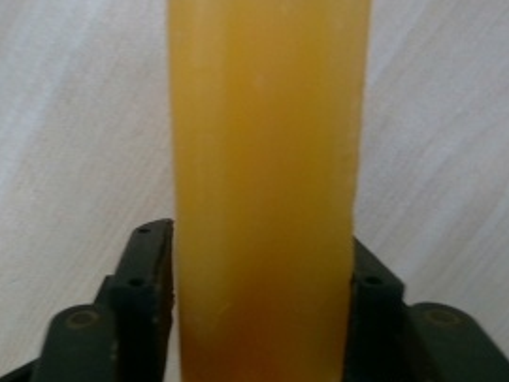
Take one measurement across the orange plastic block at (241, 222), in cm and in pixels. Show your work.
Physical span ≈ 3.0 cm
Edge pixels: (176, 222), (351, 222)
Span in the image = 351 - 176 = 175 px
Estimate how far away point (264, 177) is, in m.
0.064
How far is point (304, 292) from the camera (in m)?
0.069
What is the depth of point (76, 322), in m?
0.071
